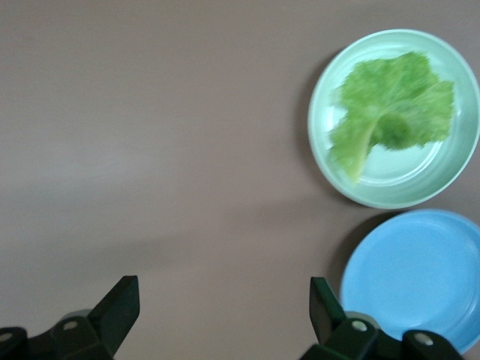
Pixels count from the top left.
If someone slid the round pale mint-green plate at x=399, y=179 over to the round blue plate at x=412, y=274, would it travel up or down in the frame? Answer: Down
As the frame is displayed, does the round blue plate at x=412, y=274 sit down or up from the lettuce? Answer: Down
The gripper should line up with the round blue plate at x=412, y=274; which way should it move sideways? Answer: Right
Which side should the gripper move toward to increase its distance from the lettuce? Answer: Left
